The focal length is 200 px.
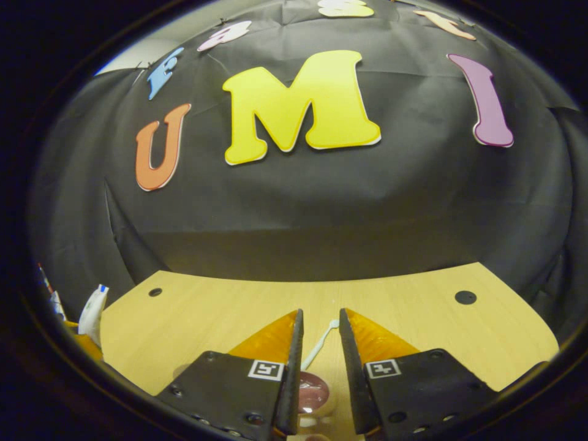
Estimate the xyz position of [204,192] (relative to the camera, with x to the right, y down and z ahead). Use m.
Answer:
(-0.255, -0.095, 0.531)

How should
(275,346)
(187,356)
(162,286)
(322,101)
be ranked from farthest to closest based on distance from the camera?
(162,286) > (322,101) > (187,356) > (275,346)

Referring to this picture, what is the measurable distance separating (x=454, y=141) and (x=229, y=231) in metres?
0.635

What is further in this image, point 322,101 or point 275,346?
point 322,101

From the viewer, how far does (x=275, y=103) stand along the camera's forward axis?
1.415 ft

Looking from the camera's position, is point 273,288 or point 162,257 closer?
point 273,288

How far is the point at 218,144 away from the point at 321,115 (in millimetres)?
284

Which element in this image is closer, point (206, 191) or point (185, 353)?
point (185, 353)

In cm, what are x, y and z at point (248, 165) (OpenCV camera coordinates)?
(-11.6, -15.8, 48.6)

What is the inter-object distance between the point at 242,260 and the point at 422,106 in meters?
0.652

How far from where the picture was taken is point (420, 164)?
14.81 inches

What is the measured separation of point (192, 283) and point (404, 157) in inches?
26.96

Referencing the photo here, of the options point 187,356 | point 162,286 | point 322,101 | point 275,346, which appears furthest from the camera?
point 162,286

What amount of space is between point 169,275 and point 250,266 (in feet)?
1.139

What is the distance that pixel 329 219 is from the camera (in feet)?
1.529

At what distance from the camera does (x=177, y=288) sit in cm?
50.3

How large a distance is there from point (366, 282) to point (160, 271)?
2.404 feet

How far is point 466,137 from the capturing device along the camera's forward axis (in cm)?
32.0

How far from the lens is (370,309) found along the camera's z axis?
319 millimetres

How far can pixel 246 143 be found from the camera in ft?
1.558

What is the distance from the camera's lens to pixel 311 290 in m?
0.429

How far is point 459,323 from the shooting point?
204mm

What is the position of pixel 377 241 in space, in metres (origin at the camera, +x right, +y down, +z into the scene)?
(0.201, 0.054, 0.454)
